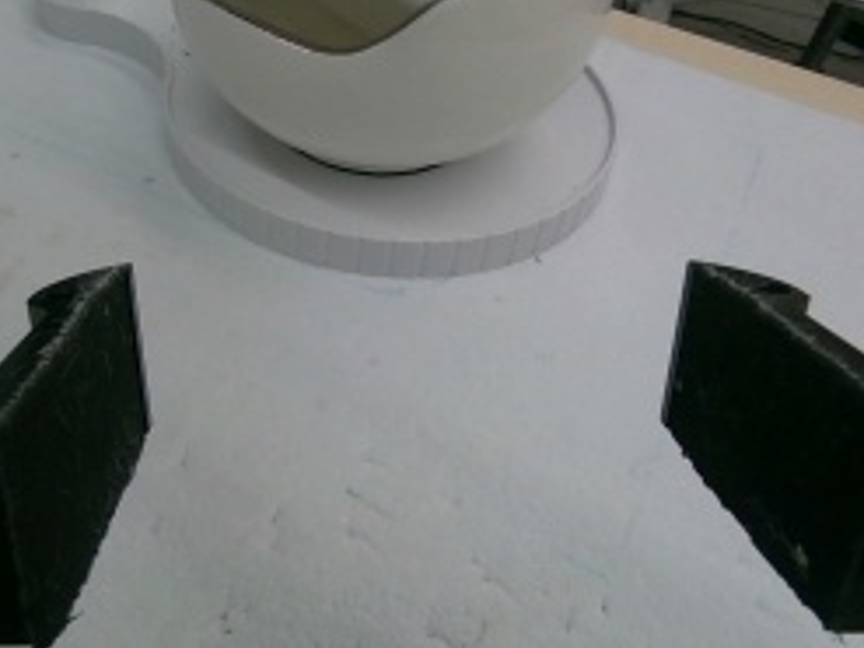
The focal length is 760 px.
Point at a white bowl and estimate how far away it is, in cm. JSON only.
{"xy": [390, 61], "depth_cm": 18.9}
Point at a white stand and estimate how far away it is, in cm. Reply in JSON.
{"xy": [463, 218], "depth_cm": 24.1}
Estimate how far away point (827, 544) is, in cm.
8.2
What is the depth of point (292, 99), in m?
0.209
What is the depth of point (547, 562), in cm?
18.1
